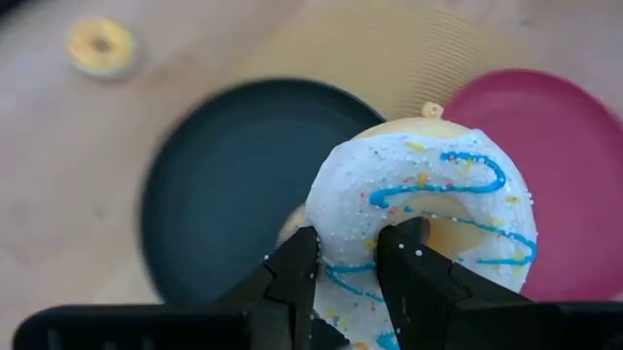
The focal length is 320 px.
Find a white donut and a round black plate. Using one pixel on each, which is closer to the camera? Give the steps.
White donut: pixel (385, 171), depth ≈ 9.3 cm
Round black plate: pixel (243, 155), depth ≈ 23.5 cm
Depths: 9.3 < 23.5
Closer: white donut
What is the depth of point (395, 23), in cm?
29.7
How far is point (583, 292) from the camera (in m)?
0.242
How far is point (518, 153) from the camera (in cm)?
27.2
